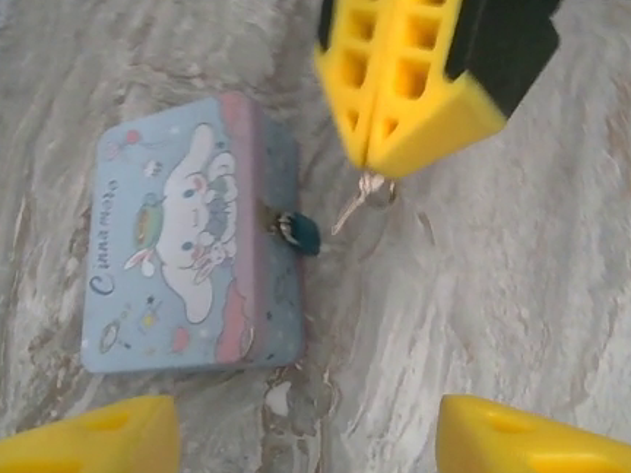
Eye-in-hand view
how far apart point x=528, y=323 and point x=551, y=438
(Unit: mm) ~272 mm
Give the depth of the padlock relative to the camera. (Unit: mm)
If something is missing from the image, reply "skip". ~378 mm
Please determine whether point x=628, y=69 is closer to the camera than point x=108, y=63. Yes
